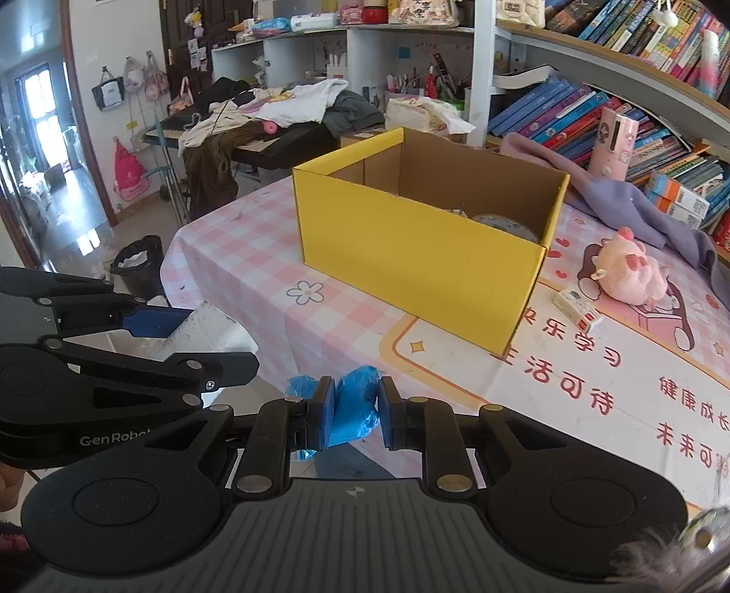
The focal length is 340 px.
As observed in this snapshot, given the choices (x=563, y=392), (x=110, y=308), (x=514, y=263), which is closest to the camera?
(x=110, y=308)

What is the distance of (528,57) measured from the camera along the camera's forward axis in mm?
650

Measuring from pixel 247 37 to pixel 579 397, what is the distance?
52.99 inches

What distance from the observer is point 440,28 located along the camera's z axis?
0.567 meters

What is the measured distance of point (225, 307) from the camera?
44.1 cm

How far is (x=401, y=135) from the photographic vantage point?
42.7cm

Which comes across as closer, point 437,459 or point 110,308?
point 437,459

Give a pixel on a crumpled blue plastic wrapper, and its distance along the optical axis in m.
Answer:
(353, 410), 0.133 m

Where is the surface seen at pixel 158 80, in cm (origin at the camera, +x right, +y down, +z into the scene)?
(-141.8, -161.1, 175.2)

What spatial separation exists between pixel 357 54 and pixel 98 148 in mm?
2050

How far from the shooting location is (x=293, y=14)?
935mm

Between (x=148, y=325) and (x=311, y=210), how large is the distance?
20.4 centimetres

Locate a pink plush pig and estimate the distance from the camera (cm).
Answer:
(633,272), 28.6 cm

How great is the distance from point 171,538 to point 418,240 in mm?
258

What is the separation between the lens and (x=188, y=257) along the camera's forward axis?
0.461 metres

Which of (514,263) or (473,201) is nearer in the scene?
(514,263)

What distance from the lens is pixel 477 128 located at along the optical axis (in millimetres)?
637

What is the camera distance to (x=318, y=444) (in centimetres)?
9.6

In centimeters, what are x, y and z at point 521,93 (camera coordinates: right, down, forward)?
(38.8, -49.1, 61.0)
